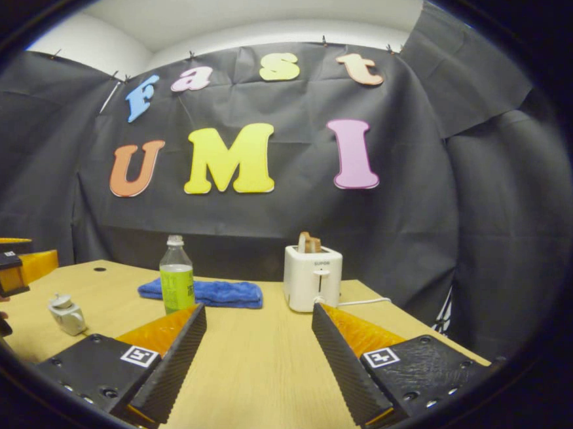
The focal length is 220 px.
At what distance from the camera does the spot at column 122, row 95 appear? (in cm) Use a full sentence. Relative to the camera, the spot at column 122, row 95 sits at a depth of 92.2 centimeters.
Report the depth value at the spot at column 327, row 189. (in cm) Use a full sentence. The distance between the lens and the spot at column 327, row 189 is 69.6 centimeters.
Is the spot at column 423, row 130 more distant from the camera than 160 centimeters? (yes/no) No
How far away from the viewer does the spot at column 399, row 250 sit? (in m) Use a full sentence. Looking through the camera, the spot at column 399, row 250 is about 0.646 meters away.
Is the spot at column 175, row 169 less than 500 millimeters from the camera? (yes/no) No
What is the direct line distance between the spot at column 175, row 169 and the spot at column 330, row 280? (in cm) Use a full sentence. Taking depth into account, the spot at column 175, row 169 and the spot at column 330, row 280 are 75.7 centimeters apart.
